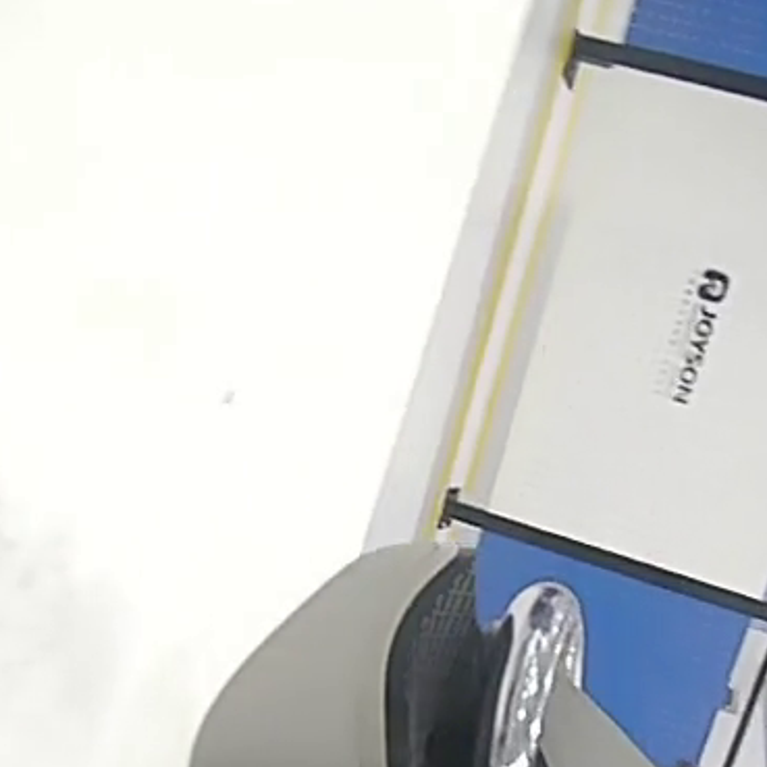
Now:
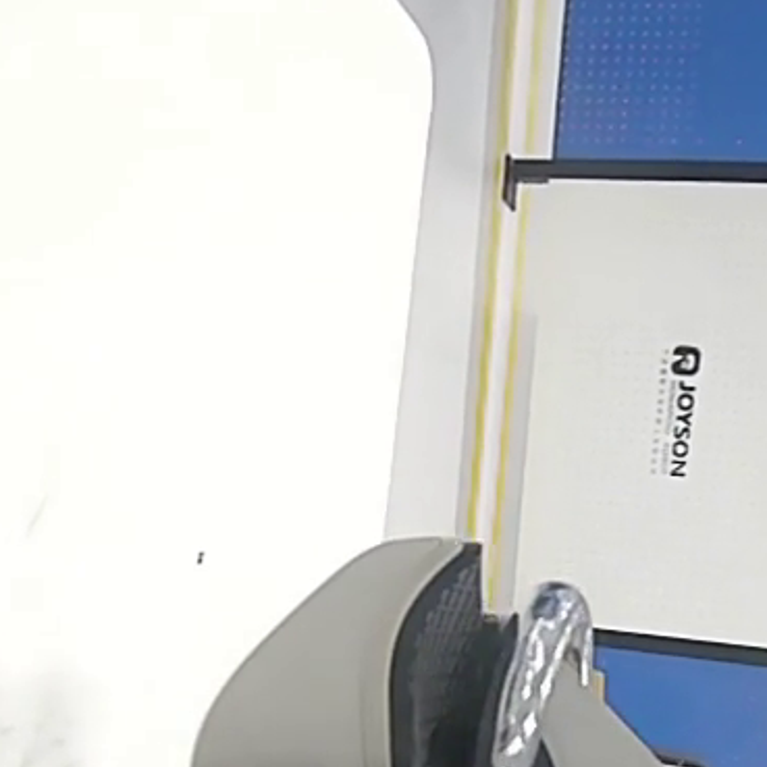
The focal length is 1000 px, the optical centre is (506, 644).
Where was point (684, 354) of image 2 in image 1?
[713, 279]
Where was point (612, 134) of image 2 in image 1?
[687, 30]
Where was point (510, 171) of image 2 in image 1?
[575, 47]
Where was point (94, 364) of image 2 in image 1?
[165, 166]
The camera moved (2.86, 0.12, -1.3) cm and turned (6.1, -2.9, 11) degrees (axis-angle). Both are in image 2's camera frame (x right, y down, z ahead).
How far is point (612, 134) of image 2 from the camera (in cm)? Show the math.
Match in image 1: (687, 30)
Lens distortion: too large to triangulate
Depth ≈ 296.3 cm
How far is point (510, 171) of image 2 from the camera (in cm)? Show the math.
Match in image 1: (575, 47)
Lens distortion: too large to triangulate
Depth ≈ 305.7 cm
